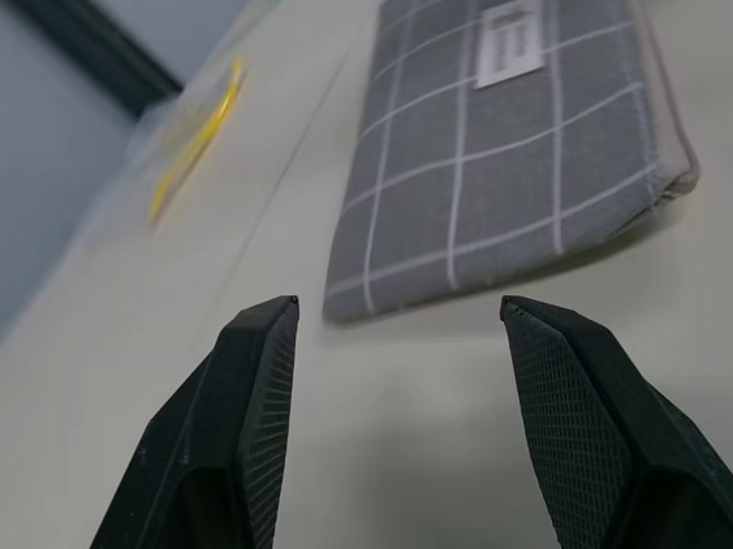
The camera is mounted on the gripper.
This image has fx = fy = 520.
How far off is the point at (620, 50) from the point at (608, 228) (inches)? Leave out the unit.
3.0
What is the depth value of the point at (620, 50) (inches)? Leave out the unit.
7.0
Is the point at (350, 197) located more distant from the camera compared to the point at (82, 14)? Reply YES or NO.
NO
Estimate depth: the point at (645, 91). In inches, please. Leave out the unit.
6.4
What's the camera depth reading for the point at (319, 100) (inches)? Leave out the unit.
15.3
